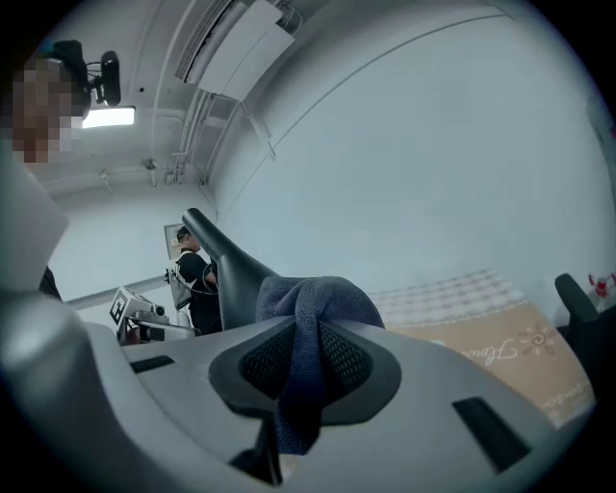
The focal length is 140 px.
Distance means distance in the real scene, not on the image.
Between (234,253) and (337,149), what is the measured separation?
98.1 centimetres

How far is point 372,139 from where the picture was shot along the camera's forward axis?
0.697 m

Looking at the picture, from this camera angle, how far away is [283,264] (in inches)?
55.90

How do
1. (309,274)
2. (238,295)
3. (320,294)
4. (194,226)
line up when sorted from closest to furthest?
(320,294), (238,295), (194,226), (309,274)

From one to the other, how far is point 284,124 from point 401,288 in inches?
61.25

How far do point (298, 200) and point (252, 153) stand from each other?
3.010ft

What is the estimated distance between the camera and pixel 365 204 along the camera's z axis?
0.818 metres

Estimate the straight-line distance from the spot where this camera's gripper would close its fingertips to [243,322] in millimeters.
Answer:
84

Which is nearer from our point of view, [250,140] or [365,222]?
[365,222]

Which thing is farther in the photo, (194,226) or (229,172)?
(229,172)

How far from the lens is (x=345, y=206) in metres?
0.905

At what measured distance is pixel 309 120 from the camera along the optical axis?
0.923 metres

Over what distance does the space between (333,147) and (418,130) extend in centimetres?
53.0

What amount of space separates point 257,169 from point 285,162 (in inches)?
17.49

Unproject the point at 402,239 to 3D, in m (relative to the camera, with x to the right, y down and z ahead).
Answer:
(0.519, -0.038, 0.707)

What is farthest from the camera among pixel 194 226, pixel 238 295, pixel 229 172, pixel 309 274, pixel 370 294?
pixel 229 172

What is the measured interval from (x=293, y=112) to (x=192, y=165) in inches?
78.90

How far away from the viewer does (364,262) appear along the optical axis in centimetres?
87.7

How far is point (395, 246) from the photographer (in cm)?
74.0

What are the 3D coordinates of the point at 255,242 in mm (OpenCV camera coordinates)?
(-618, -50, 1682)

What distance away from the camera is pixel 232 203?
1909mm

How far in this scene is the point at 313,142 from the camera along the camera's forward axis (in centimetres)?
94.9

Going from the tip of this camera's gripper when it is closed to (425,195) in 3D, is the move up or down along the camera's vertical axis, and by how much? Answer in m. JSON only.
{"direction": "up", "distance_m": 0.309}

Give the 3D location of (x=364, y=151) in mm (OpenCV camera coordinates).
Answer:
(342, -567, 748)

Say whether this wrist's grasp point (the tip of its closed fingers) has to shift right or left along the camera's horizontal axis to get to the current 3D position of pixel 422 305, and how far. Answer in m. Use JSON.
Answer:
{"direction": "right", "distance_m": 0.460}

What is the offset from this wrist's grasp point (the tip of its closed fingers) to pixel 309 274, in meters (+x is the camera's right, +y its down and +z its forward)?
(0.026, 0.191, 1.117)

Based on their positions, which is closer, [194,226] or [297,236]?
[194,226]
